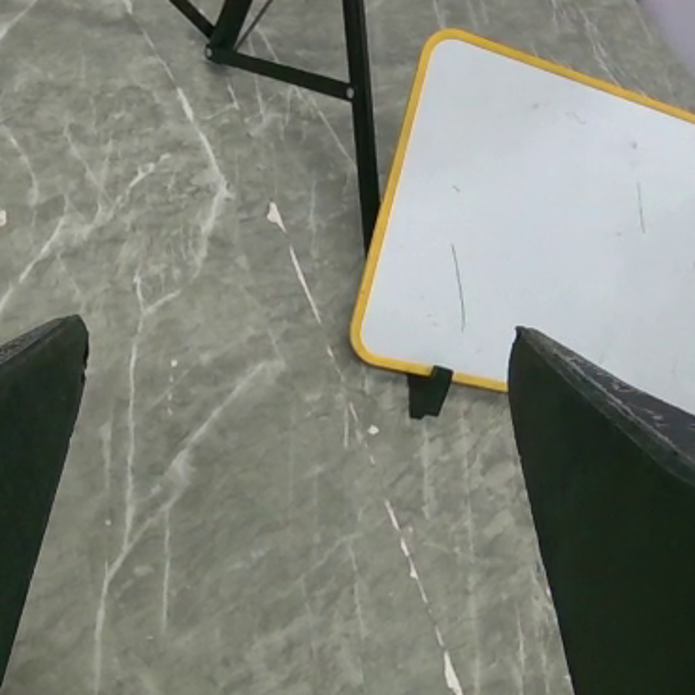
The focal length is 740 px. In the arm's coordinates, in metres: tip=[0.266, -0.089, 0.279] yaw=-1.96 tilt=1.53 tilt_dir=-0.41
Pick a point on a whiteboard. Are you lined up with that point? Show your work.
Whiteboard: at (577, 210)
Going straight down, the gripper lands at: (108, 604)
Gap right in the image ≈ 0.244 m
Gap up in the image ≈ 0.240 m
Image right, in the arm's axes = (cos(yaw), sin(yaw)) = (cos(-1.96), sin(-1.96)) = (-0.379, -0.925)
Image up, in the arm's axes = (-sin(yaw), cos(yaw)) = (0.925, -0.379)
Move = gap right * image right + gap up * image up = 0.244 * (-0.379, -0.925) + 0.240 * (0.925, -0.379) = (0.130, -0.317) m
New position = tip + move = (0.266, -0.089) + (0.130, -0.317) = (0.396, -0.406) m
Length of the move = sqrt(0.130^2 + (-0.317)^2) = 0.343 m
Lined up (within 0.02 m)? 0.343 >= 0.02, so no
